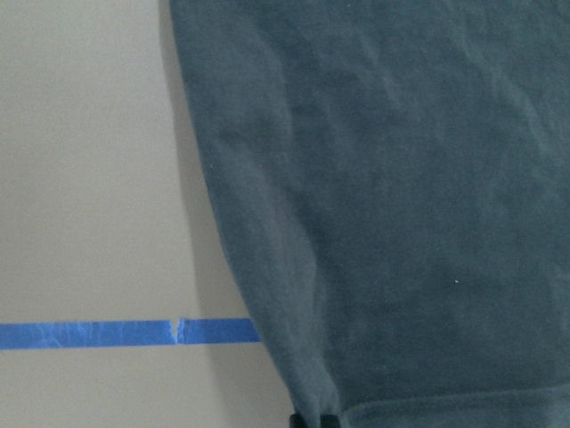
[INFO] camera range to the spot at pixel (166, 22): 18.0 cm
[INFO] dist the spot at pixel (117, 226) to the spot at pixel (537, 157): 20.0 cm
[INFO] the spot at pixel (500, 239)-the spot at pixel (117, 226) closer to camera: The spot at pixel (117, 226)
[INFO] the spot at pixel (537, 157) camera depth: 20.4 cm
[INFO] measured distance the spot at pixel (130, 50) to the spot at pixel (488, 370): 21.2 cm
[INFO] the spot at pixel (109, 370) depth: 16.7 cm
